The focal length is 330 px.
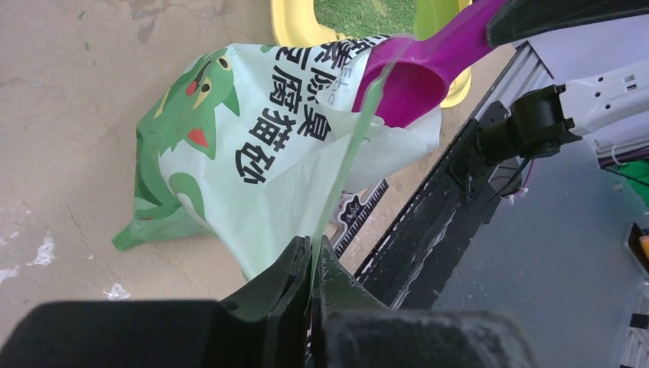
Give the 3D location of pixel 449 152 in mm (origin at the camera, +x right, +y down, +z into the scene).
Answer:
(192, -56, 525)

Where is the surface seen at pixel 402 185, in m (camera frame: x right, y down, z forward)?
(0.106, -0.003, 0.474)

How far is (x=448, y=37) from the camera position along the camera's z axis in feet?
0.584

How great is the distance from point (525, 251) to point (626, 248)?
319 millimetres

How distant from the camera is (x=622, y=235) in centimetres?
68.1

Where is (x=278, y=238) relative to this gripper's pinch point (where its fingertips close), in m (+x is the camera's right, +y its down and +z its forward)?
(-0.023, 0.006, 0.047)

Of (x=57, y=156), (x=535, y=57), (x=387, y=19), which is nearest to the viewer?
(x=57, y=156)

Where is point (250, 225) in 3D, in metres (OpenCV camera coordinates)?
(-0.049, 0.024, 0.204)

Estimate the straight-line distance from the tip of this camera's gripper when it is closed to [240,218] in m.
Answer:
0.075

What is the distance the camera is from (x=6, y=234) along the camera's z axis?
0.921 ft

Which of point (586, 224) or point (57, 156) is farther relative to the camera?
point (586, 224)

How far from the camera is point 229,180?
0.700 feet

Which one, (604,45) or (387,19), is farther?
(604,45)

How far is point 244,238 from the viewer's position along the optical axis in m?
0.199

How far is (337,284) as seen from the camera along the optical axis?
0.289 feet

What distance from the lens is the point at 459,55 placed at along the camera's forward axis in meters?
0.179

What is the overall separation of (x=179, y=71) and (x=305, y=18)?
0.156 metres

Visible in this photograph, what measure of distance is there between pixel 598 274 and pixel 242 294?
772 mm

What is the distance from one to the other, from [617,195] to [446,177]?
0.488 m

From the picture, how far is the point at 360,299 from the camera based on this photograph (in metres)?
0.077

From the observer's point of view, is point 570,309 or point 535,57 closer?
point 570,309

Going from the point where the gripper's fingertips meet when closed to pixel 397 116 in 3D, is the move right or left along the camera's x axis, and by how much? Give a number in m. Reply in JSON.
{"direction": "right", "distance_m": 0.054}

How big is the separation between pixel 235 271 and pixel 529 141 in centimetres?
41.2

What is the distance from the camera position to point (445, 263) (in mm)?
468

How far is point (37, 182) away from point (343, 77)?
0.297m

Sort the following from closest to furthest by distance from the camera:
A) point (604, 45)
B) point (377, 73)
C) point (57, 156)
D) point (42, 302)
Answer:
point (377, 73) → point (42, 302) → point (57, 156) → point (604, 45)

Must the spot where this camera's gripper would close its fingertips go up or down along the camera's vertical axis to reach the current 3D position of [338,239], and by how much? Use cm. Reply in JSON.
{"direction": "down", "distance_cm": 3.9}
